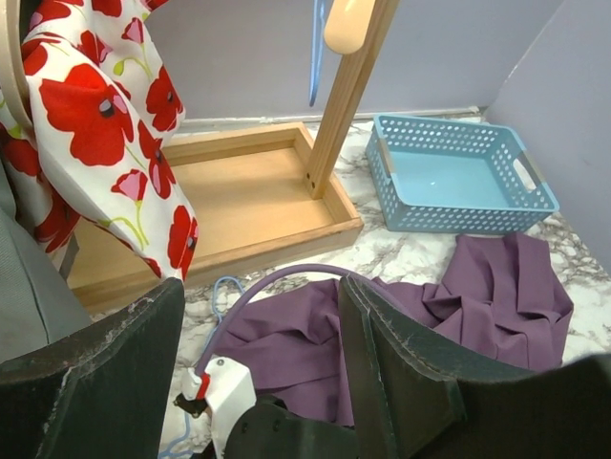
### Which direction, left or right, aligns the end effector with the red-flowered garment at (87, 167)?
left

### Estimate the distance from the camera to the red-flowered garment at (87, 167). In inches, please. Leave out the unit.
9.0

